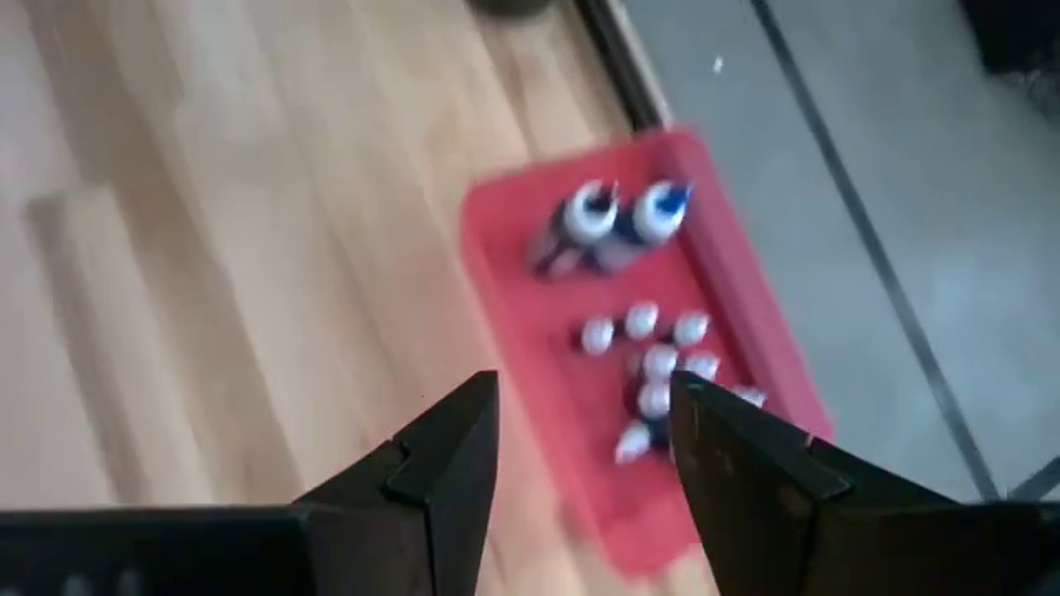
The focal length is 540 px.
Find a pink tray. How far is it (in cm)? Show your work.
Location: (729, 331)
Opposite edges: (523, 397), (769, 287)
Size in the image = sqrt((769 - 523)^2 + (397 - 287)^2) = 269 px
Physical size: about 19.0 cm
Depth = focal length * physical size / size in the image = 540 * 19.0 / 269 = 38.1 cm
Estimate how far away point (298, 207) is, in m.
0.351
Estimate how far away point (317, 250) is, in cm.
34.9
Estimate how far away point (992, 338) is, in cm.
174.2
